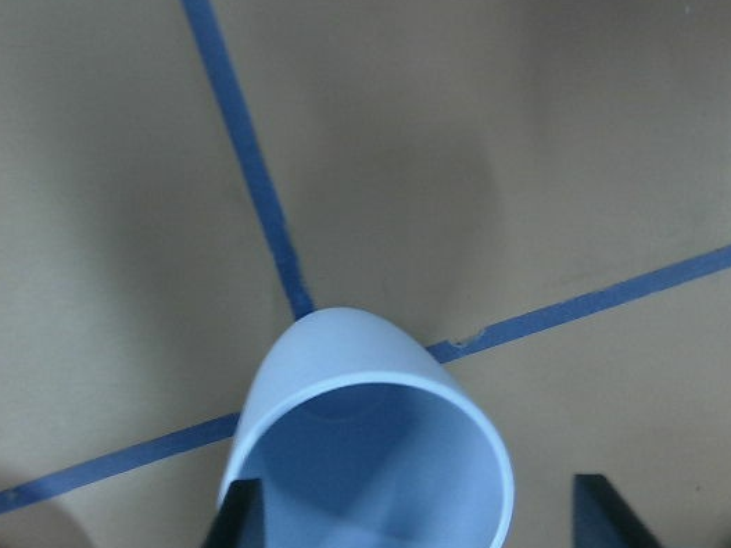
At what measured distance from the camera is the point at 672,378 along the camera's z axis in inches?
11.23

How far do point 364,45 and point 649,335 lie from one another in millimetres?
170

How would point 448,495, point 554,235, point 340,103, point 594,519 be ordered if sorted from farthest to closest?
point 554,235 → point 340,103 → point 448,495 → point 594,519

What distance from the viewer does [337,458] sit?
0.247 metres

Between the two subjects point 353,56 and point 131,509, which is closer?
point 353,56

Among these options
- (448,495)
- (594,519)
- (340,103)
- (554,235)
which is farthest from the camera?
(554,235)

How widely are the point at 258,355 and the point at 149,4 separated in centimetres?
13.3

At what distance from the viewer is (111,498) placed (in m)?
0.269

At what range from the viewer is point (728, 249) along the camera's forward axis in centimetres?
27.0

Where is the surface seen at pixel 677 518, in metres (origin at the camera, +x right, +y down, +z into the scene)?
(0.149, 0.116, 0.308)

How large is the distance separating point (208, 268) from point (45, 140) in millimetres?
72

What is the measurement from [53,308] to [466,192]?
16.2 centimetres

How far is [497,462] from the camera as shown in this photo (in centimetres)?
19.6

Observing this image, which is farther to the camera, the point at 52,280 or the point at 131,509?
the point at 131,509

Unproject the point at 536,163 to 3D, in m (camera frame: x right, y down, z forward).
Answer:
(0.066, -0.043, 0.250)

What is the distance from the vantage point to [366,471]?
9.49 inches

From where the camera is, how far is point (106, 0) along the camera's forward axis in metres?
0.217

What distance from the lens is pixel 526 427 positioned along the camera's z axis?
0.283m

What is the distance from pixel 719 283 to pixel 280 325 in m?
0.185

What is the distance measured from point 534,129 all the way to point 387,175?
0.193ft

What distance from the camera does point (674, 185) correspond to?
0.259 meters

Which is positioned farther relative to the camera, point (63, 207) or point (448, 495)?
point (63, 207)

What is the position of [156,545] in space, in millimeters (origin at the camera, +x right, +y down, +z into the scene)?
(-88, 115, 276)
